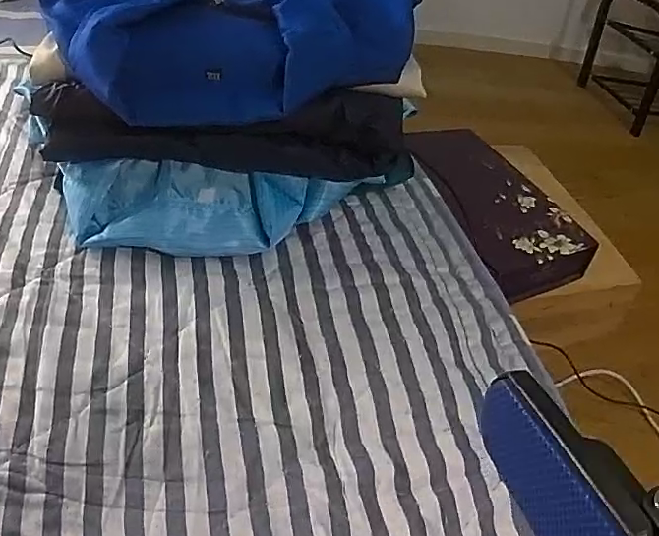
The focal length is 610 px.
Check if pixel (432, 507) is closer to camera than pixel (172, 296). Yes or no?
Yes.

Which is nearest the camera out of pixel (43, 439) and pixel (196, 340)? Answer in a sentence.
Between pixel (43, 439) and pixel (196, 340), the one that comes first in depth is pixel (43, 439).

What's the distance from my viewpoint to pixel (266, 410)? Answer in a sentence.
Seen from the camera, pixel (266, 410) lies at a depth of 36.1 cm.

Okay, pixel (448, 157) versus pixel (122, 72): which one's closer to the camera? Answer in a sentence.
Of pixel (448, 157) and pixel (122, 72), the lower depth value goes to pixel (122, 72).

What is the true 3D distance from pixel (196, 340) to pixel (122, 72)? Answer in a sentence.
As the crow flies, pixel (196, 340) to pixel (122, 72) is 18.6 cm.

